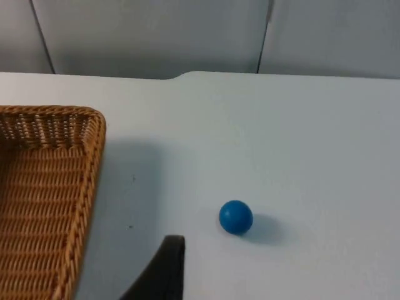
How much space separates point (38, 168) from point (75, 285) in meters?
0.220

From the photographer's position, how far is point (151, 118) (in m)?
0.630

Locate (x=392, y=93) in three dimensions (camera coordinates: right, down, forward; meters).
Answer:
(0.342, -0.121, 0.683)

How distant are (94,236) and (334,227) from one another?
0.311 metres

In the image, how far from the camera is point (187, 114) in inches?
25.14

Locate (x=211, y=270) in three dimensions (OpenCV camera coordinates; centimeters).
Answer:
(1.5, 13.2, 46.1)

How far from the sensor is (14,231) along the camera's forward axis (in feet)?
1.560

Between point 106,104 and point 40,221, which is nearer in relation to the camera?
point 40,221

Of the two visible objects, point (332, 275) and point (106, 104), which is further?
point (106, 104)

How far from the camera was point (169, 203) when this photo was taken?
20.55 inches

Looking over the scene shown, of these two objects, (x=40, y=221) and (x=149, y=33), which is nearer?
(x=40, y=221)

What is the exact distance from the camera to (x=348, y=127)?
62.4 cm

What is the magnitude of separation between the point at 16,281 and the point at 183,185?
236mm

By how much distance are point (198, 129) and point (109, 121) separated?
146 mm

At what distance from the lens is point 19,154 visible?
0.556 metres

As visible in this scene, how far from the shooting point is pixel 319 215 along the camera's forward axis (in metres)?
0.515

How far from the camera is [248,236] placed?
0.493 metres
